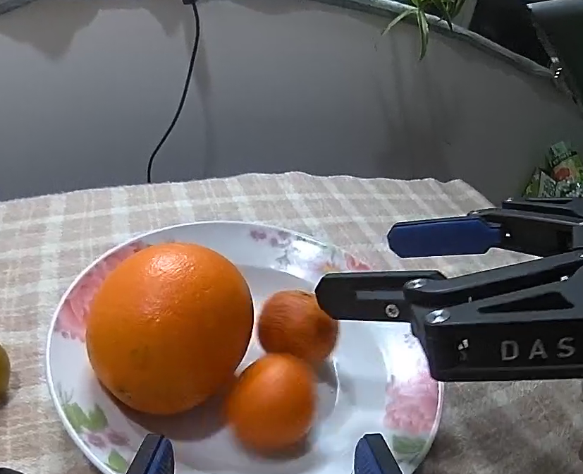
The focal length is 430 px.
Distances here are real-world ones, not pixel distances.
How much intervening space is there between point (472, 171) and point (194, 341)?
2.294 ft

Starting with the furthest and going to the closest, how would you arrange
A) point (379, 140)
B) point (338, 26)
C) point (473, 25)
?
point (473, 25), point (379, 140), point (338, 26)

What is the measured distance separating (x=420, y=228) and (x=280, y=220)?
0.481 ft

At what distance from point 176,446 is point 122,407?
0.027m

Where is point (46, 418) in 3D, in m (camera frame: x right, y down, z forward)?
(-0.110, 0.076, 0.157)

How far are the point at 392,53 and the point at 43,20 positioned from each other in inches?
16.57

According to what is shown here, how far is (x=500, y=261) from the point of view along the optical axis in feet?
1.228

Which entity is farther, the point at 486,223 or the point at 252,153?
the point at 252,153

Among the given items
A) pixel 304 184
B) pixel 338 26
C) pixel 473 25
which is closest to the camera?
pixel 304 184

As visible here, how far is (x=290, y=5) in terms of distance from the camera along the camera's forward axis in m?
0.455

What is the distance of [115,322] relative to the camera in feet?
0.465

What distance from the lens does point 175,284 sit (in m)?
0.152

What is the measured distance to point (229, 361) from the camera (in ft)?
0.521

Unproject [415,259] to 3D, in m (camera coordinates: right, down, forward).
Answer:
(0.098, 0.015, 0.335)

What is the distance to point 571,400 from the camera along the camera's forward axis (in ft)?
0.766

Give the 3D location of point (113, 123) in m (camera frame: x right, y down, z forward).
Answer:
(-0.197, -0.137, 0.454)

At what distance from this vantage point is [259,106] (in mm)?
518

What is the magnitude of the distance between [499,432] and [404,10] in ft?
1.632

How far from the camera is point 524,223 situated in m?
0.173

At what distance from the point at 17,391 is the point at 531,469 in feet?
0.878

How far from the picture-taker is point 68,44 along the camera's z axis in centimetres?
38.1

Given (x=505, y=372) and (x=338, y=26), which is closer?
(x=505, y=372)

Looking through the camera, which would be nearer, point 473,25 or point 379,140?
point 379,140
